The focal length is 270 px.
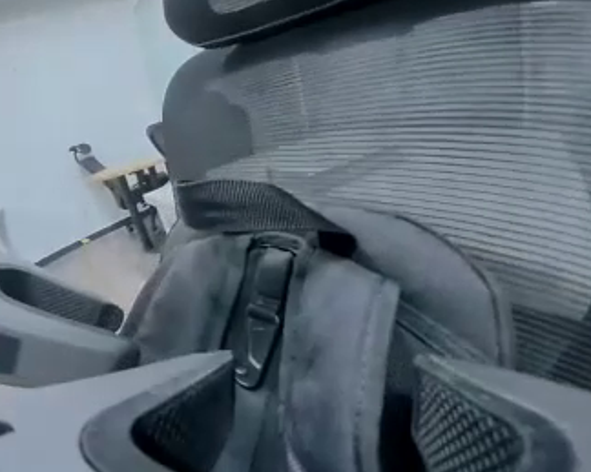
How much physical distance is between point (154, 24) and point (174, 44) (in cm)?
47.2

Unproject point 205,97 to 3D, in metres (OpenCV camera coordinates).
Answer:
(-0.114, -0.172, 0.314)

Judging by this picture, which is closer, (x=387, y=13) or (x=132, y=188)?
(x=387, y=13)

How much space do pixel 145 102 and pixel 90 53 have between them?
31.44 inches

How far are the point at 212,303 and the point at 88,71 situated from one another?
3.38 meters

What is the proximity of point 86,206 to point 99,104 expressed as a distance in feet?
3.50

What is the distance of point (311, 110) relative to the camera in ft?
0.76

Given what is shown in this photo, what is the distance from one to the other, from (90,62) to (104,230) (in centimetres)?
177.3

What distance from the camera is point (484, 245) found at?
0.16m

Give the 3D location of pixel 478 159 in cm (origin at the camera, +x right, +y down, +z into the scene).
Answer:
(11.9, -4.9, 15.3)

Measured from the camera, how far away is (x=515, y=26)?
10.9cm

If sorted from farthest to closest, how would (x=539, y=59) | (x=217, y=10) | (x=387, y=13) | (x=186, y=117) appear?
(x=186, y=117), (x=217, y=10), (x=387, y=13), (x=539, y=59)

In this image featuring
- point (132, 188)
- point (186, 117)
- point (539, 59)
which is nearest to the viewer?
point (539, 59)

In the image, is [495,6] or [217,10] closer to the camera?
[495,6]

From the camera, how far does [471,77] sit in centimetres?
13.9

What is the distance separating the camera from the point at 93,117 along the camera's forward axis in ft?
7.77

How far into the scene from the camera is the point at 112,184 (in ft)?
7.57

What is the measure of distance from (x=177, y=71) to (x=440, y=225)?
0.36 metres

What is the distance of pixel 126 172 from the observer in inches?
81.97

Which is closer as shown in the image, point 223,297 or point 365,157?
point 223,297

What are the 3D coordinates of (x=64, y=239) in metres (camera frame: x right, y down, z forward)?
(-2.399, 0.056, 2.421)

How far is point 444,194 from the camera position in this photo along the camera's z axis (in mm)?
176

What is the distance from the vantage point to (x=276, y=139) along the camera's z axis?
26.9 cm
